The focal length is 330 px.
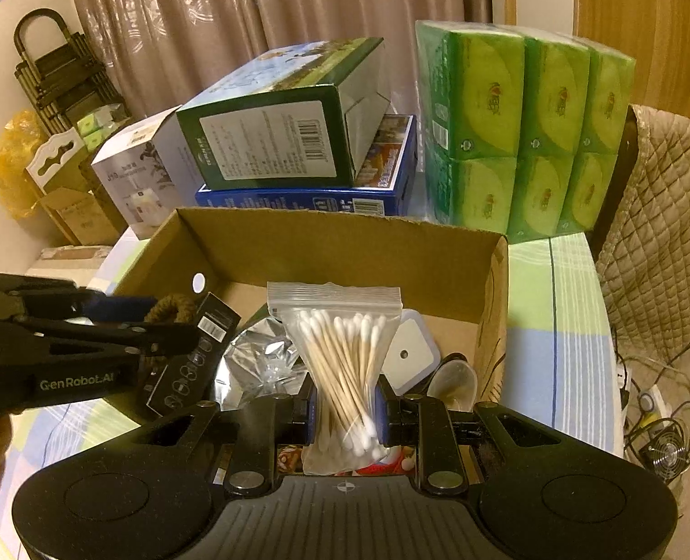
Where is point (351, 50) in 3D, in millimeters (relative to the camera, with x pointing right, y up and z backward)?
(8, 307, -377)

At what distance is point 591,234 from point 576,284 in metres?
0.19

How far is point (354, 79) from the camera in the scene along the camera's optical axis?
321 millimetres

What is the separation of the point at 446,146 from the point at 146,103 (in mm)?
1756

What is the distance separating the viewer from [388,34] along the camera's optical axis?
1.00 m

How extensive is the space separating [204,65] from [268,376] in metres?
1.51

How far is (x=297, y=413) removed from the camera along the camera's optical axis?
9.5 centimetres

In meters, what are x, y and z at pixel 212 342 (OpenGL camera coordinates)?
(-0.127, -0.058, -0.305)

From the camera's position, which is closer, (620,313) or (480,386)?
(480,386)

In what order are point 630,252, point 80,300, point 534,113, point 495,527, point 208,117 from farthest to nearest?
point 630,252
point 208,117
point 534,113
point 80,300
point 495,527

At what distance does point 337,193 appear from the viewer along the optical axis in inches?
14.69

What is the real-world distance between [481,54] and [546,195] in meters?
0.20

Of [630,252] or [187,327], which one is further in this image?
[630,252]

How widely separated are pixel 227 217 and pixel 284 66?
21.0 centimetres

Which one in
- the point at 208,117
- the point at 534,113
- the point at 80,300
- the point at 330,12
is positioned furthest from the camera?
the point at 330,12

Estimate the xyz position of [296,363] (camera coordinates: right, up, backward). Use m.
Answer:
(-0.046, -0.079, -0.314)

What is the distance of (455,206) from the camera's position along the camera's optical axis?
1.175ft

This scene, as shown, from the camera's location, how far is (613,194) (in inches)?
15.53

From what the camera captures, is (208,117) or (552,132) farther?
(208,117)

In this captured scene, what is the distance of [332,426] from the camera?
120mm

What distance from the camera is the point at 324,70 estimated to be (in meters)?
0.31

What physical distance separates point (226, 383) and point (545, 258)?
1.305ft

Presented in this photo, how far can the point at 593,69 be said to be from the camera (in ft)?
0.74
